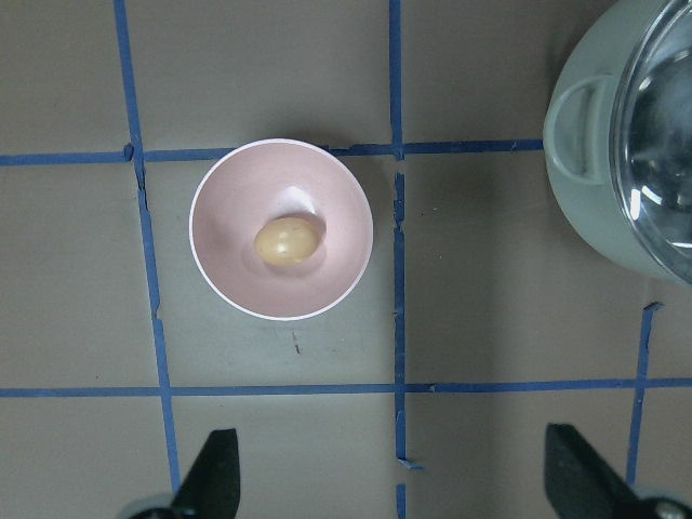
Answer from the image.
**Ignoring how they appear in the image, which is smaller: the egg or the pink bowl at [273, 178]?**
The egg

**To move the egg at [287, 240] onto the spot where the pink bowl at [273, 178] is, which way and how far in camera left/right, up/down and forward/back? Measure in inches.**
Left: 0.6in; up: 2.2in; forward: 0.6in

